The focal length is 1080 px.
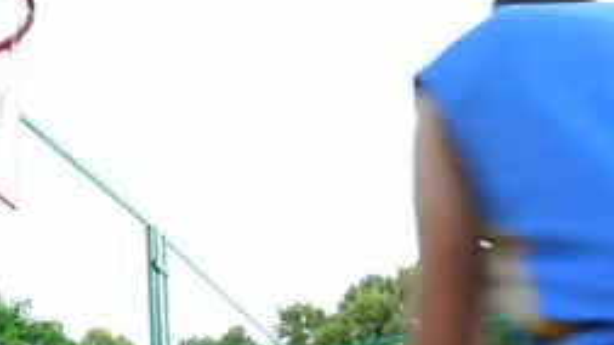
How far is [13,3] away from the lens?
4668 millimetres

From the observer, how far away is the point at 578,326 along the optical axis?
1016 millimetres

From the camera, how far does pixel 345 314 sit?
17.2m

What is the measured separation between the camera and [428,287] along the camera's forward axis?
1.12 meters

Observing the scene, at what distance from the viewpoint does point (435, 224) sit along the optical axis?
1154 millimetres

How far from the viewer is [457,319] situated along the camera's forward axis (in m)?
1.10

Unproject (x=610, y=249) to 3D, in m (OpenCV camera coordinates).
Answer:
(0.27, 0.07, 1.03)

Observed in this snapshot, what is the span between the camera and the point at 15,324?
22.4ft

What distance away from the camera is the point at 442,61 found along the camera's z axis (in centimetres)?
121

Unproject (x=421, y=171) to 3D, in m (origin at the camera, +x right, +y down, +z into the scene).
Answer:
(0.12, 0.00, 1.19)

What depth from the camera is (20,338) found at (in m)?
6.77
